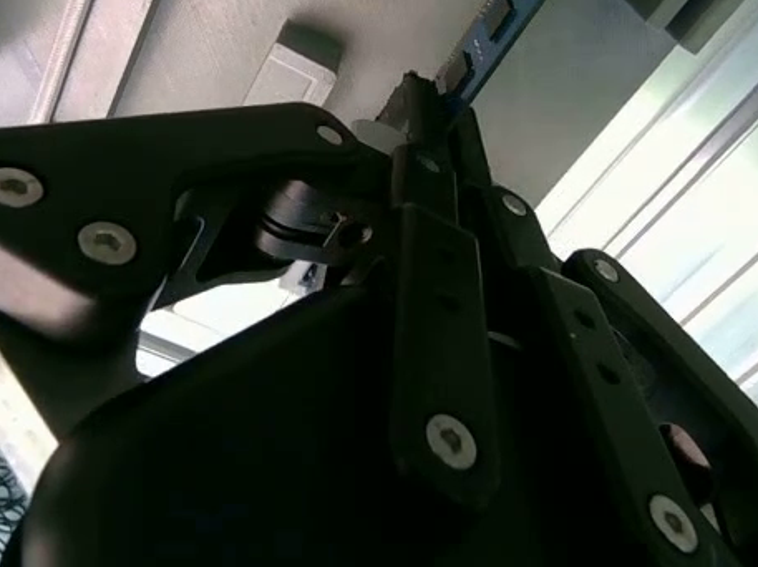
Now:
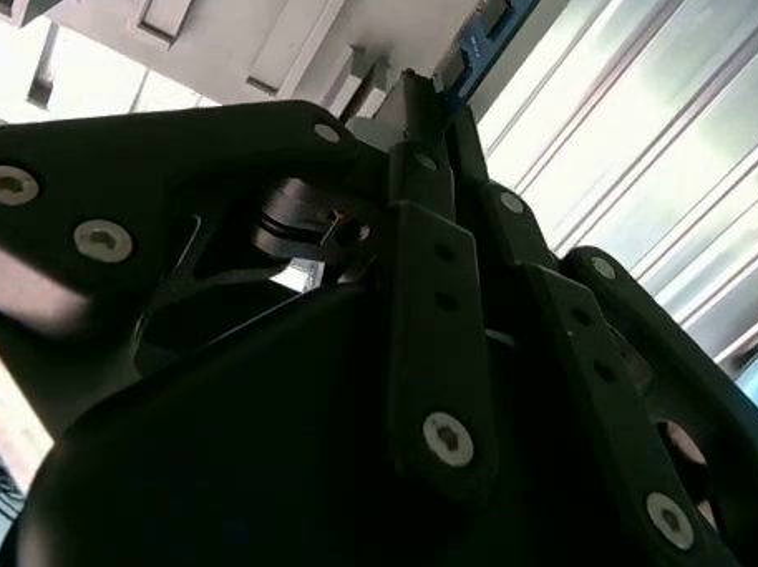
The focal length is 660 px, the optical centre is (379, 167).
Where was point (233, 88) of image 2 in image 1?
hidden
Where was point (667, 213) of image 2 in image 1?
[745, 341]
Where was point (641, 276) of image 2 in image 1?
hidden
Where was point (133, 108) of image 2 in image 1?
hidden
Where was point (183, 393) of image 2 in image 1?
on the gripper
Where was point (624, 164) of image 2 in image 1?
[693, 287]
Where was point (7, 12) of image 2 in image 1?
out of view
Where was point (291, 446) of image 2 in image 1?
on the gripper
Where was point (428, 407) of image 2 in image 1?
on the gripper
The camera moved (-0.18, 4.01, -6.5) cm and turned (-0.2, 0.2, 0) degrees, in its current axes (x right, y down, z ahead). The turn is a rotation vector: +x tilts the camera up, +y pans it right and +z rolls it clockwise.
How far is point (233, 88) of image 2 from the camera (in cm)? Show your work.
In image 1: hidden, so can't triangulate
Depth ~ 26.1 cm
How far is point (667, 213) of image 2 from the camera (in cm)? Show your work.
In image 1: (745, 341)
Lens distortion: small
Corrected for the turn = (745, 341) rotated by (0.2, -0.2, 0) degrees = (742, 338)
Disparity in y = 338 - 213 = 125 px
Pixels from centre = 338 - 167 = 171 px
Depth = (focal length * move down - pixels from centre * move ahead) / disparity = (660 * 4.01 - 171 * (-6.5)) / 125 = (2646.6 - (-1111.5)) / 125 = 3758.1 / 125 = 30.1 cm
